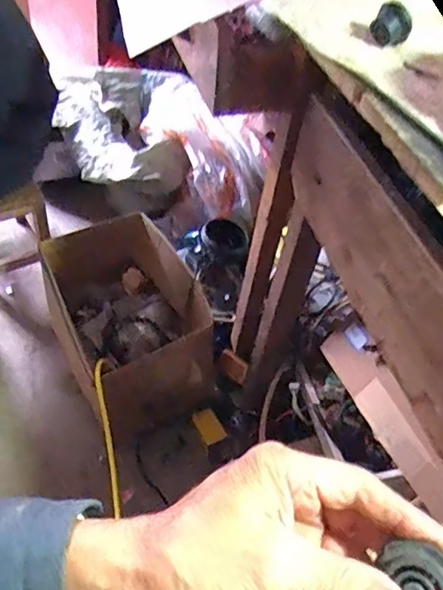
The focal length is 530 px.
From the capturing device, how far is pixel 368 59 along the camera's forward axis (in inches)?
19.42

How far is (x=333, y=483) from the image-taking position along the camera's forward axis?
0.254 m

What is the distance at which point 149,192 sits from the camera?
4.486 feet

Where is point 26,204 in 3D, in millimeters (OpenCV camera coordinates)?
(-429, -198, 1158)

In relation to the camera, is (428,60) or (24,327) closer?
(428,60)

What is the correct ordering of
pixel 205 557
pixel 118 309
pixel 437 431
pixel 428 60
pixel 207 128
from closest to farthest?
pixel 205 557
pixel 437 431
pixel 428 60
pixel 118 309
pixel 207 128

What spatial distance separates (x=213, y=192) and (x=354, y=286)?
835 mm

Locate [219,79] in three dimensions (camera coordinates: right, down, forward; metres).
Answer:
(-0.003, -0.294, 0.718)

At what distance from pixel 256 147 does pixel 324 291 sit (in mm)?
521

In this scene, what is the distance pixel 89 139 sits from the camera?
1.367 meters

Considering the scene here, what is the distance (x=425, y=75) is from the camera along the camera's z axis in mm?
484

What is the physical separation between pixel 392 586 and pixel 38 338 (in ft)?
3.732

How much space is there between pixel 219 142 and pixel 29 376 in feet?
2.392

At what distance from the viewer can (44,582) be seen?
0.242m

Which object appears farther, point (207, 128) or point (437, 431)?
point (207, 128)

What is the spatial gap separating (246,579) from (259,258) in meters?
0.766

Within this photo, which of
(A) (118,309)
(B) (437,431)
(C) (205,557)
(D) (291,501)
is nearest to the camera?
(C) (205,557)

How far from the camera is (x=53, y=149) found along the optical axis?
141.2cm

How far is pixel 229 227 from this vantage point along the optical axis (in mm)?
1304

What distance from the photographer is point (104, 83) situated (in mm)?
1491

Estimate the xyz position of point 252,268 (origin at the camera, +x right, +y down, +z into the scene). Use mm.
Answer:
(59, -50, 1007)

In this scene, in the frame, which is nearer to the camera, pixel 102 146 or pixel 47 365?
pixel 47 365

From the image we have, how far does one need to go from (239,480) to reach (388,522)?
0.236 ft
